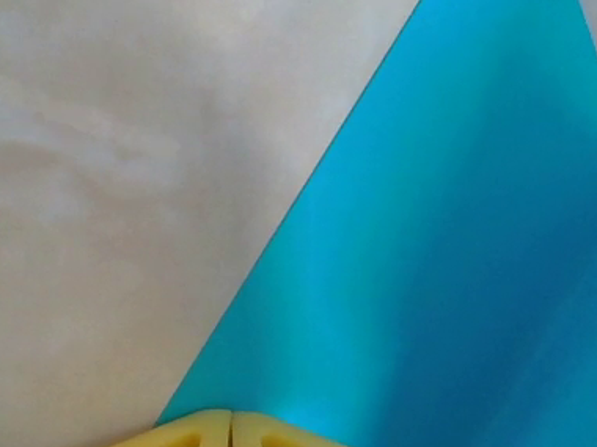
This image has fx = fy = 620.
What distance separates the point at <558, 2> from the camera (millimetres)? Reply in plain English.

About 116 mm from the camera.

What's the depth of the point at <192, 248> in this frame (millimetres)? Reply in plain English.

Roughly 78 mm from the viewpoint.

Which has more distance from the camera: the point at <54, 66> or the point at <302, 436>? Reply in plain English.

It would be the point at <302, 436>.

